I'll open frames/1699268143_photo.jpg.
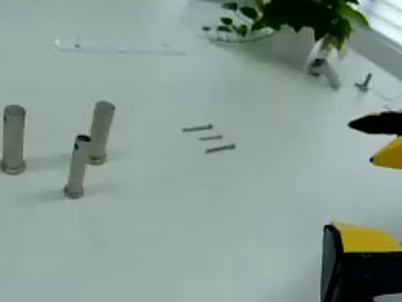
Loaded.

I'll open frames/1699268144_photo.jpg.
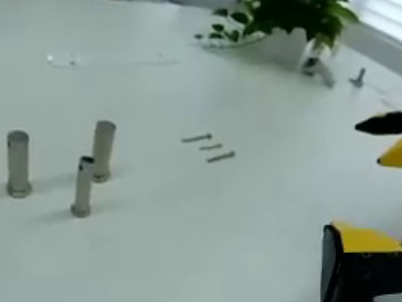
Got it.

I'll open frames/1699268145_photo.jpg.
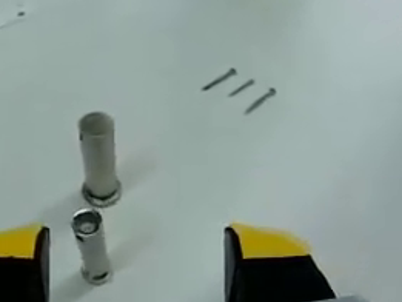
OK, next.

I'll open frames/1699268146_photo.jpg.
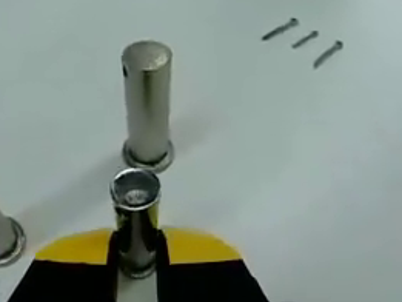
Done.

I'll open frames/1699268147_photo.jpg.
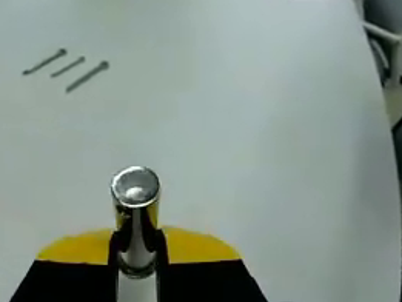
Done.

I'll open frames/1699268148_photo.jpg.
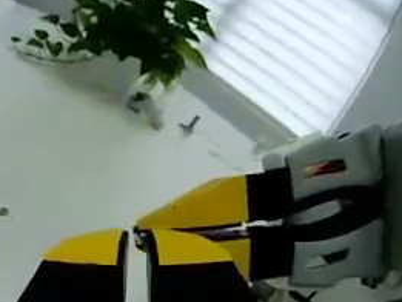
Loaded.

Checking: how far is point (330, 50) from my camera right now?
89.4 in
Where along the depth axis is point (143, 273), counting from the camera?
14.0 in
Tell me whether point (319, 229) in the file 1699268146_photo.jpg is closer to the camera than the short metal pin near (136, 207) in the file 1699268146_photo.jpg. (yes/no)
No
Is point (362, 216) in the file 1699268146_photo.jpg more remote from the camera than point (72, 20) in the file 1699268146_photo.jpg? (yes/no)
No
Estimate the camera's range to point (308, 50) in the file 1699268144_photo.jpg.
41.1 in
